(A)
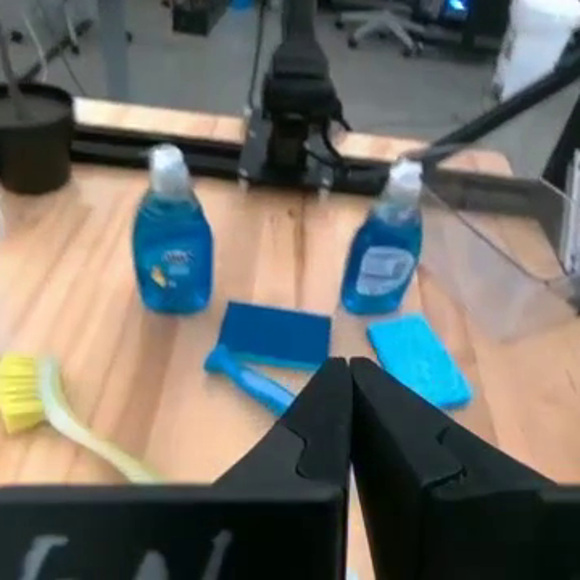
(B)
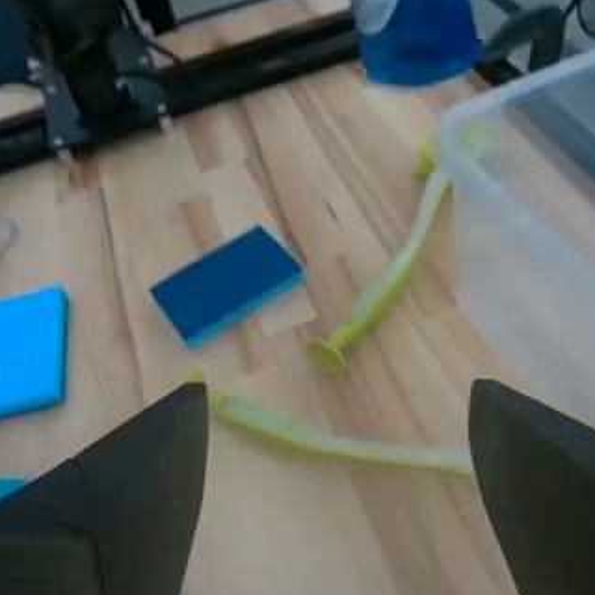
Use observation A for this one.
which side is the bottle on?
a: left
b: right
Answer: a
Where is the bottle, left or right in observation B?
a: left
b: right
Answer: b
